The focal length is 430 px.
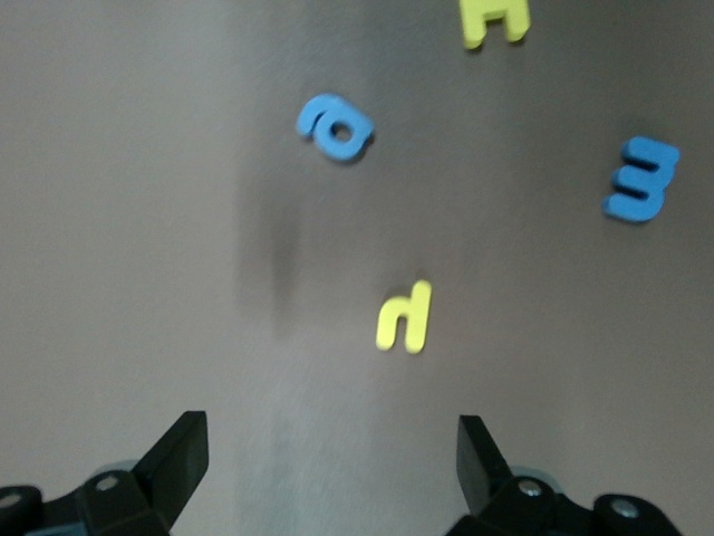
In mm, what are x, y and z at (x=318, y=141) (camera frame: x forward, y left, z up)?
(204, 20, 62)

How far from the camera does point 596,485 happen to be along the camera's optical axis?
0.218 metres

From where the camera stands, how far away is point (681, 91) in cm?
20.4

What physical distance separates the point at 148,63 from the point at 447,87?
0.147 meters

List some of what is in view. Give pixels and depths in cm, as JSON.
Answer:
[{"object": "blue m-like letter", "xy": [644, 179], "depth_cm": 20.1}]

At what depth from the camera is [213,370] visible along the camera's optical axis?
22.0 centimetres

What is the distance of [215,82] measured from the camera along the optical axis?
0.210 m

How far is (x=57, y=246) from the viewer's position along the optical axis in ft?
0.717

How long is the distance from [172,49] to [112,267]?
0.367 feet

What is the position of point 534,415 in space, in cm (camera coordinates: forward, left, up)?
(21.7, -8.8, -7.2)

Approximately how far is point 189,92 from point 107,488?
17.8 centimetres

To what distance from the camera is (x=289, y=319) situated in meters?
0.217

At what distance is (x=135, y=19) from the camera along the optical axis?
0.686 feet

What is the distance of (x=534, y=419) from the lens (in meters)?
0.217

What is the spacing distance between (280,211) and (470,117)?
10.3 cm
